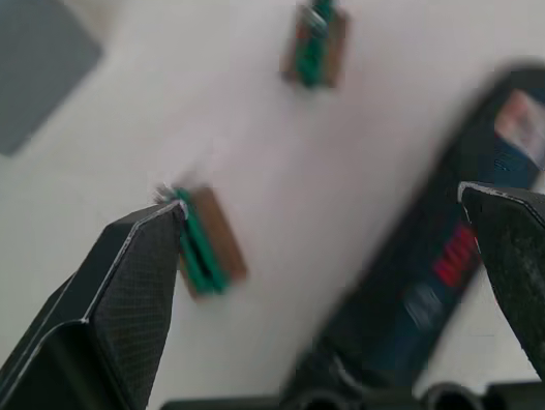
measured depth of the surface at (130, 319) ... 0.072 metres
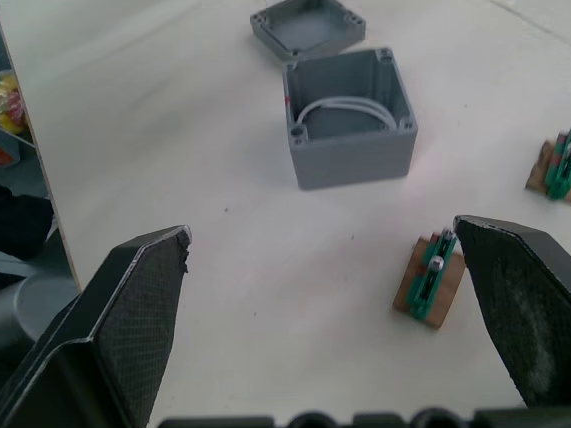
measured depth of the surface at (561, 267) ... 0.067 metres
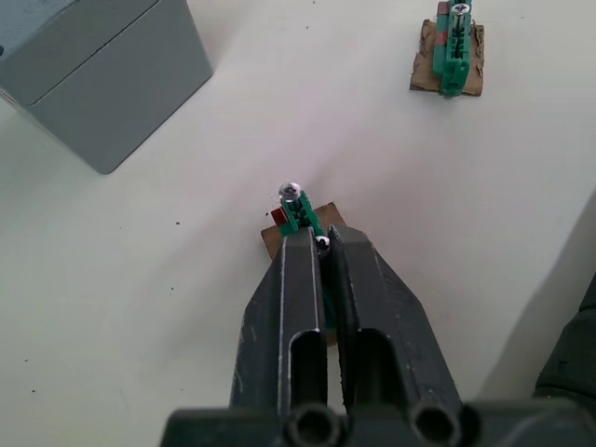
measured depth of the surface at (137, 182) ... 0.143 metres
